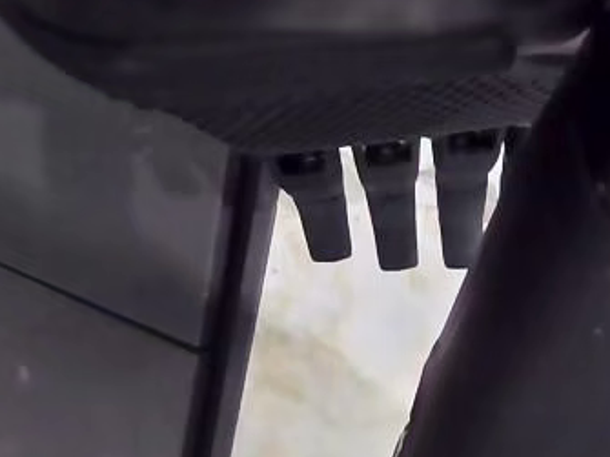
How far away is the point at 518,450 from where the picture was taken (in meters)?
0.055

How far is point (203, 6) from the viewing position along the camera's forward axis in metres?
0.051

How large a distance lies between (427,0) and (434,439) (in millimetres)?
47

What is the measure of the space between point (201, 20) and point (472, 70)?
0.081 ft

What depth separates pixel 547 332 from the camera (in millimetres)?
49

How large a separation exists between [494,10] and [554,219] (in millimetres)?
19

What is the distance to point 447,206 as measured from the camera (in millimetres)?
148

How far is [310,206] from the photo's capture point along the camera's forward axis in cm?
15.4

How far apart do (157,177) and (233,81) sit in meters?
0.366

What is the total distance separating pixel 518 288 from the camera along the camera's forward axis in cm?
5.1

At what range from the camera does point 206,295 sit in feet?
1.296

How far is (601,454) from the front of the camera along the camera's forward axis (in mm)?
51

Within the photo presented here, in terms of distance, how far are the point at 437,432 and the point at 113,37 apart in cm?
5.1

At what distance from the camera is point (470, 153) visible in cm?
13.0

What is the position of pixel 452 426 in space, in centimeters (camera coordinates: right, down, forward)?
(1.7, 2.3, 6.0)

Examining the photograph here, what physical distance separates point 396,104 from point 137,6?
3.5cm

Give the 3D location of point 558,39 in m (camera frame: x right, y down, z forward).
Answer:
(0.023, -0.018, 0.049)

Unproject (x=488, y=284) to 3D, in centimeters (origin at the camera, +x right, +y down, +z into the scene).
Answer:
(1.9, 0.6, 5.5)
